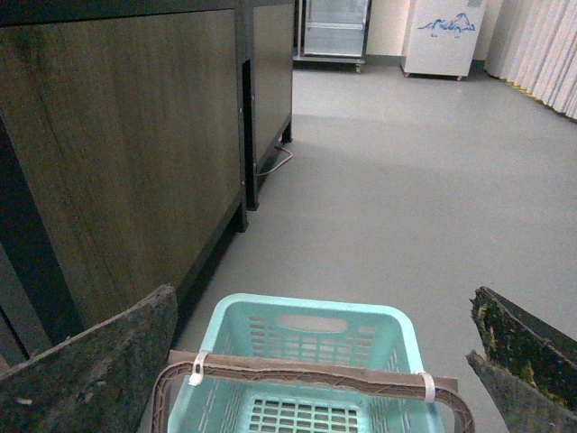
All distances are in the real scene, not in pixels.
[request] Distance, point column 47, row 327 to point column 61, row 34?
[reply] My estimate is 26.9 centimetres.
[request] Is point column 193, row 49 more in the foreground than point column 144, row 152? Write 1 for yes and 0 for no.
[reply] 0
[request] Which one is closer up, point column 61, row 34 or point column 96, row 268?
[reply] Point column 61, row 34, I think.
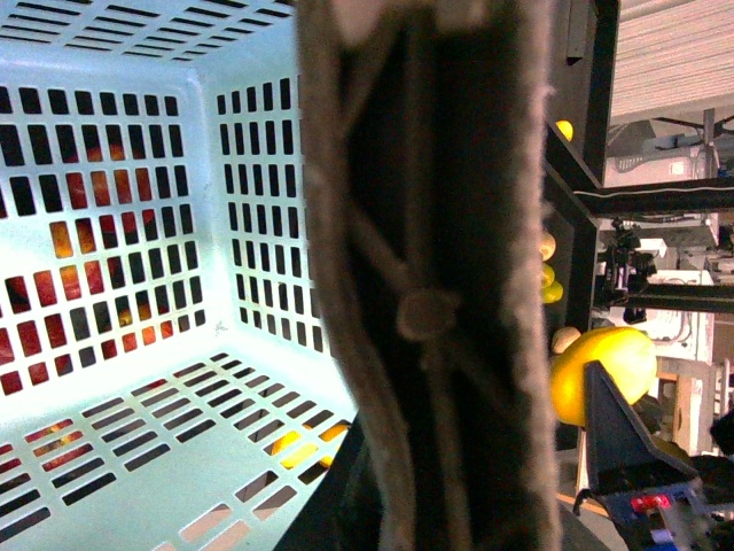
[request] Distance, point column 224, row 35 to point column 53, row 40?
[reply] My estimate is 8.3 centimetres.
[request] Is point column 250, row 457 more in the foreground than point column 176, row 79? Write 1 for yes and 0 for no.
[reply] 1
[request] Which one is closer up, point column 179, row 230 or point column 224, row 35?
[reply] Point column 224, row 35, I think.
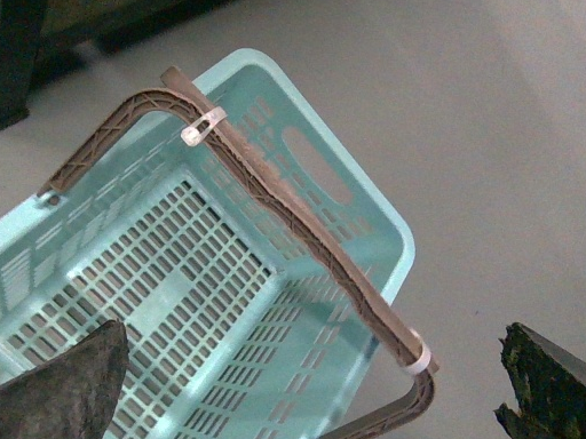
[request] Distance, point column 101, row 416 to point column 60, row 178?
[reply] My estimate is 23.7 centimetres.
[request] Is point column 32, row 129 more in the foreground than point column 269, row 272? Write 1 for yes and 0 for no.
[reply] 1
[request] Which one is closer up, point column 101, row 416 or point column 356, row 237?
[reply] Point column 101, row 416, I think.
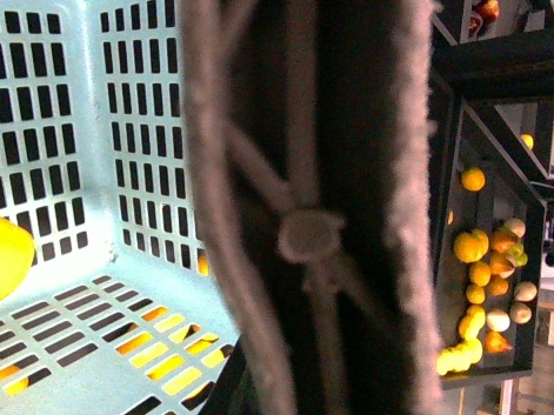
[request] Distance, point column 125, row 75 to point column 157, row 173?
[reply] My estimate is 6.8 centimetres.
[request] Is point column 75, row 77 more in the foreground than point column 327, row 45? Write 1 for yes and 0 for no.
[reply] 0
